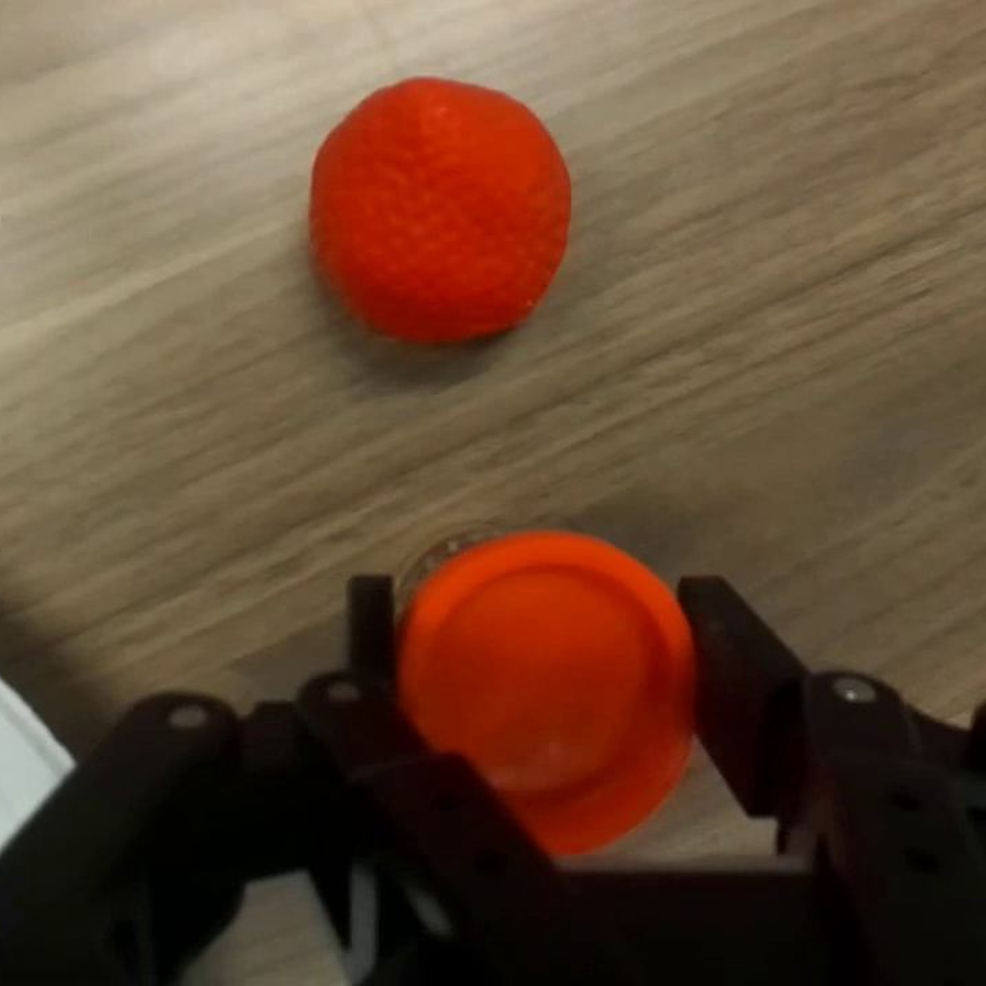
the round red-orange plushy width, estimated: 4.3 centimetres
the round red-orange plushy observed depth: 15.5 centimetres
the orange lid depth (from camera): 15.6 centimetres
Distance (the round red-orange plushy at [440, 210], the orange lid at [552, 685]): 7.6 centimetres
